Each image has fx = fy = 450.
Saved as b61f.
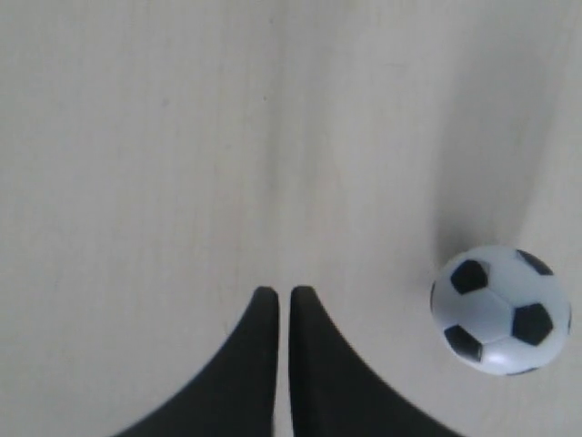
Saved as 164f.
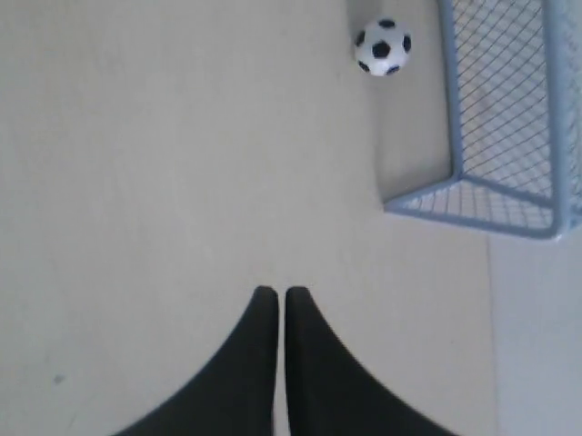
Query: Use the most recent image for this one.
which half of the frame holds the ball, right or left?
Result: right
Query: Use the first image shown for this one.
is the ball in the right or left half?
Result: right
